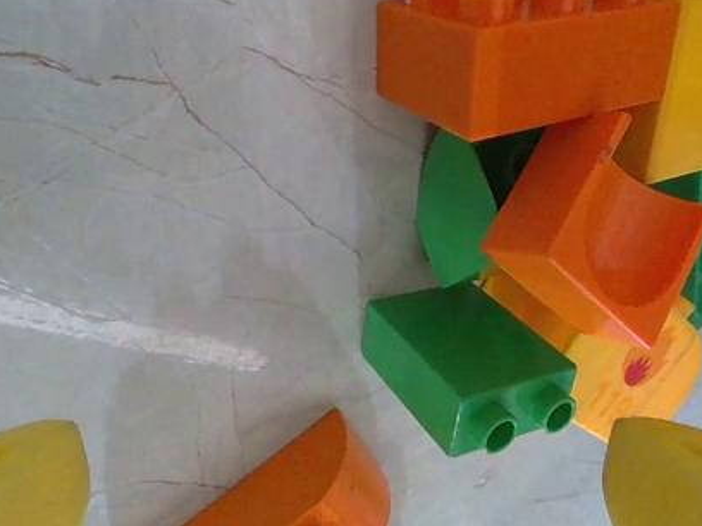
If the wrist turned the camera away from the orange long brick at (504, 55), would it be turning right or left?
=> left
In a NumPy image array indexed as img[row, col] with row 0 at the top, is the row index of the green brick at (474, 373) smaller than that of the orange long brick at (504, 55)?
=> no
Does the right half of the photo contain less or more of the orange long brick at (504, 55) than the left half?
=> more
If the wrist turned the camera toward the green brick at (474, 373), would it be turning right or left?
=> right
